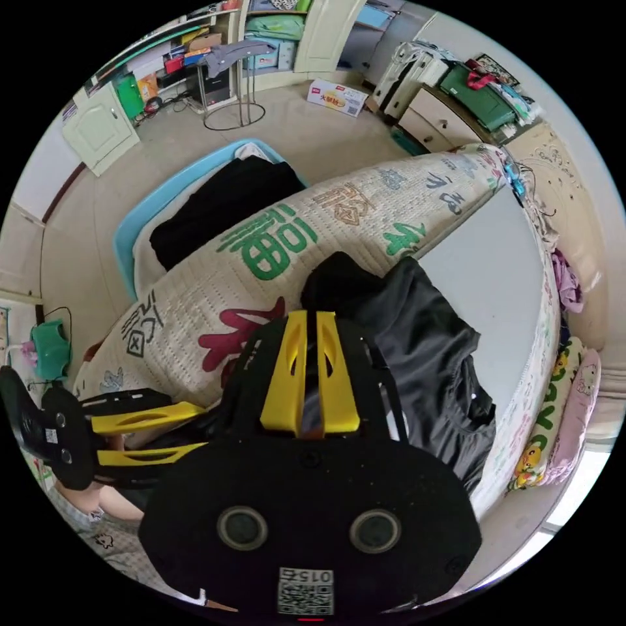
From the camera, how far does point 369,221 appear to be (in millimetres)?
291

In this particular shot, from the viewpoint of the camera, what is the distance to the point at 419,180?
350 millimetres

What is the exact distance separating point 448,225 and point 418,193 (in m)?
0.10

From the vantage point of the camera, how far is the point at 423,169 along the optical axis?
367 millimetres

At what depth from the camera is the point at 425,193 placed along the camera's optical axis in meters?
0.34

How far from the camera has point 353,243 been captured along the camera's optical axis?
0.924 ft

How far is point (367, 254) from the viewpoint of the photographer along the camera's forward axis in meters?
0.28

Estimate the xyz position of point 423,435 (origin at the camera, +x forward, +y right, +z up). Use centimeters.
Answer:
(23.8, 18.9, -19.7)

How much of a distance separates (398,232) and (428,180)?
267 millimetres

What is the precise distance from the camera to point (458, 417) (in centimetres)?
25.2

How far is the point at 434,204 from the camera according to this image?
1.117 ft

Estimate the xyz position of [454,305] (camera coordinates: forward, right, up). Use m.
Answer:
(0.274, 0.260, 0.022)

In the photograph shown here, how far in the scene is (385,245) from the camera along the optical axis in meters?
0.29

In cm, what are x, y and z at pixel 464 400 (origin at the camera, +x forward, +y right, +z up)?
(25.0, 28.4, -15.2)
